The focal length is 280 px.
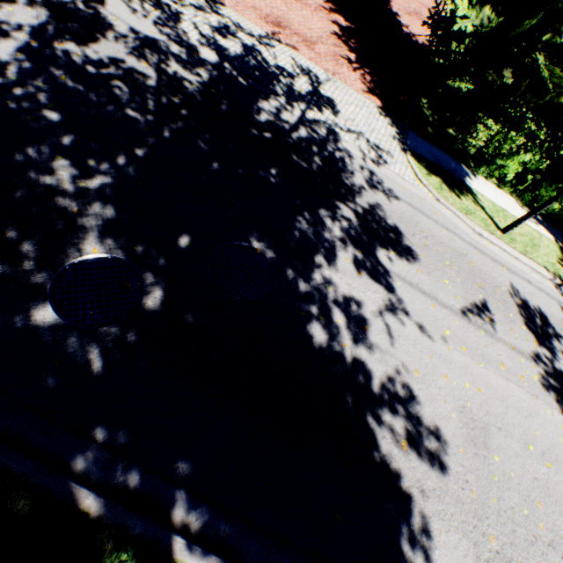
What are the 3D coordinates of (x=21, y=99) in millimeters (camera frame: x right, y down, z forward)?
(-4639, -3242, 5023)

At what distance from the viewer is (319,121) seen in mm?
8195

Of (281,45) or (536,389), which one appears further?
(281,45)

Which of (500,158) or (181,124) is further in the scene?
(500,158)

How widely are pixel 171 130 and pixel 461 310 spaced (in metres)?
7.53

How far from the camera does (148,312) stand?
4062 millimetres

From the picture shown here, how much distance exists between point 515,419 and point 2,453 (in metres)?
7.87

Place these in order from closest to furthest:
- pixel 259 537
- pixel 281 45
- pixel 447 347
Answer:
pixel 259 537
pixel 447 347
pixel 281 45

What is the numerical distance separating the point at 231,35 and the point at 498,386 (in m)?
11.8

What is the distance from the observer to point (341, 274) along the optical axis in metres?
5.69

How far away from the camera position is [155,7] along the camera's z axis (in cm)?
804

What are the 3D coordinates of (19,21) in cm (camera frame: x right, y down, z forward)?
(-550, -546, 592)

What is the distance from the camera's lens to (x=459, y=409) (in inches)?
202

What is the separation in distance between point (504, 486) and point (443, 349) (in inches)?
91.0

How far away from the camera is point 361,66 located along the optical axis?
35.9 feet

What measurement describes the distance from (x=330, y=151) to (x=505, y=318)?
6.12m

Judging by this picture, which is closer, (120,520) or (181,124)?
(120,520)

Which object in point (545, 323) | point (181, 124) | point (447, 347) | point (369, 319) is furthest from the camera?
point (545, 323)

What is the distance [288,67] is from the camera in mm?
9070

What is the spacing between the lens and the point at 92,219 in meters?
4.43

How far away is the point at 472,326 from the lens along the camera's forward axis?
633cm

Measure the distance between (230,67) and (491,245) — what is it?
9.10m

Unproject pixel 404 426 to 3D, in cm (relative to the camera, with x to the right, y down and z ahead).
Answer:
(201, 237, 461)
